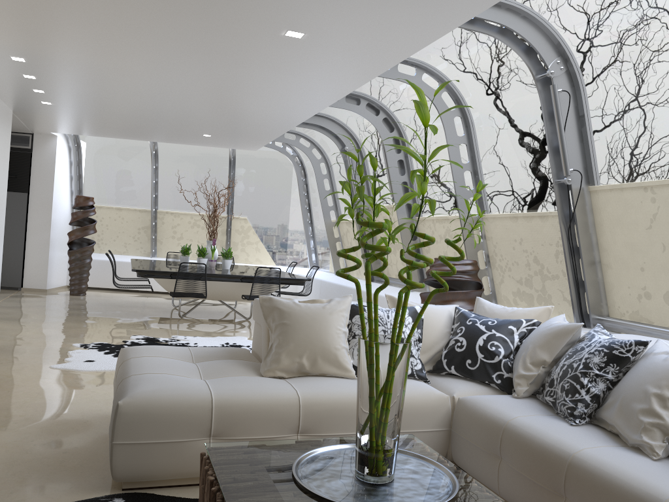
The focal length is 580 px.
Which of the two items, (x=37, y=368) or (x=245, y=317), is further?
(x=245, y=317)

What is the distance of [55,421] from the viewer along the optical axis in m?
3.75

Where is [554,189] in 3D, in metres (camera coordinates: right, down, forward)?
(1.84, -0.51, 4.86)

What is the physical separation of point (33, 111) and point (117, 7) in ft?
16.8

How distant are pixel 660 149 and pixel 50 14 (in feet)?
15.4

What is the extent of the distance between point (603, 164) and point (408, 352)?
3.38 m

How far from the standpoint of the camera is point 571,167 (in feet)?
15.7

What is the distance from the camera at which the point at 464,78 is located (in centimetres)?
591

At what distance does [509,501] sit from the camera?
286 cm

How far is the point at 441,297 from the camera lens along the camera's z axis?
5.36 m

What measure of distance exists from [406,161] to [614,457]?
572 cm

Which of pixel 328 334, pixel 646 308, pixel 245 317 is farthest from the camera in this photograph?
pixel 245 317

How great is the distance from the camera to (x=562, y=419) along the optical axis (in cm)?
292

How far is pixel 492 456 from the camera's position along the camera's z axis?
2.98 metres

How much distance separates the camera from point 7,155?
8.51m

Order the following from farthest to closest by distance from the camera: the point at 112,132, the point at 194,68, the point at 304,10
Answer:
1. the point at 112,132
2. the point at 194,68
3. the point at 304,10

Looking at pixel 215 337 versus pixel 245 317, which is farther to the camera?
pixel 245 317

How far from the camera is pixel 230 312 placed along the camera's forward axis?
32.2 ft

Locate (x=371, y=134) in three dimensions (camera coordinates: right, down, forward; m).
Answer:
(0.54, -1.71, 8.52)

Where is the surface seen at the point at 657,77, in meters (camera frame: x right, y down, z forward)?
(2.28, -1.22, 4.08)

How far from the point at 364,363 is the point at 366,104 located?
6.00 meters

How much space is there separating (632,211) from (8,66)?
6223mm
